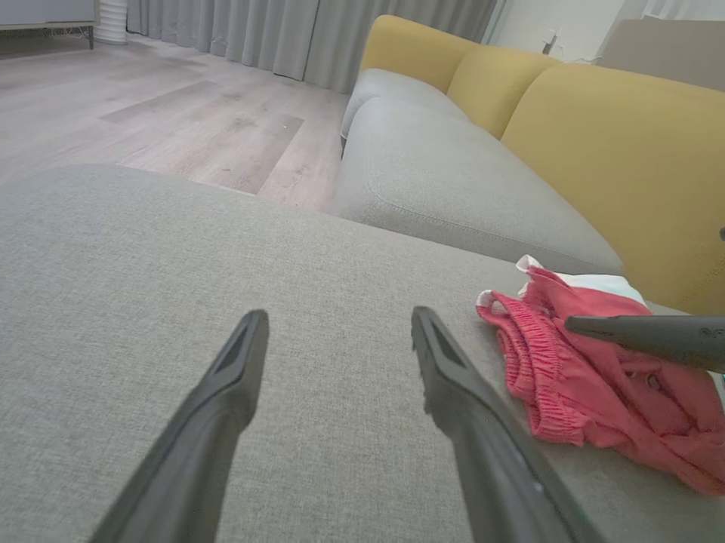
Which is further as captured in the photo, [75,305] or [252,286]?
[252,286]

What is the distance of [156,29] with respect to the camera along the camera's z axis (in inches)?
129.12

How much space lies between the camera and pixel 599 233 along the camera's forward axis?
0.846 m

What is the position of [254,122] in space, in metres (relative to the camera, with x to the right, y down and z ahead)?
(-0.581, -0.800, 1.972)

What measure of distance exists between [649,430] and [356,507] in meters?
0.198

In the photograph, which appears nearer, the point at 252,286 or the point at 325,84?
the point at 252,286

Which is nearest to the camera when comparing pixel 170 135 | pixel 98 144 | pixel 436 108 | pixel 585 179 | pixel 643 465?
pixel 643 465

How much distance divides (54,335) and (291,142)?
1.821 m

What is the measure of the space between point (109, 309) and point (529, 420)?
0.286 metres

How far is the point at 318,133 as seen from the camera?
2.143 meters

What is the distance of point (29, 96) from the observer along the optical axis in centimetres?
143.4

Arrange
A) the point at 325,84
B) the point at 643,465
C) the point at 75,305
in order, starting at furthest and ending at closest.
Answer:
the point at 325,84 > the point at 643,465 > the point at 75,305

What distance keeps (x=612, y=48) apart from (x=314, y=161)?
4.421ft

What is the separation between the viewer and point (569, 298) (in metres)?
0.284

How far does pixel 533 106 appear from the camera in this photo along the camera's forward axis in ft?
4.662

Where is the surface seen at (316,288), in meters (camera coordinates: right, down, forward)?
(-0.039, 0.014, 0.304)

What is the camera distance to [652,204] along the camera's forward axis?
2.593ft

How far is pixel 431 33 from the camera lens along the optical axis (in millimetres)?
2624

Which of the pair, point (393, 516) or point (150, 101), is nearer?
point (393, 516)

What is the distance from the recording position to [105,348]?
205 millimetres

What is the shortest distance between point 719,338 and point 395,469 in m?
0.189

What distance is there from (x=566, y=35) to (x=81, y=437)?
2.535m

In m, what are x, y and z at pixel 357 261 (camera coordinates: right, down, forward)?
(-0.005, -0.010, 0.364)
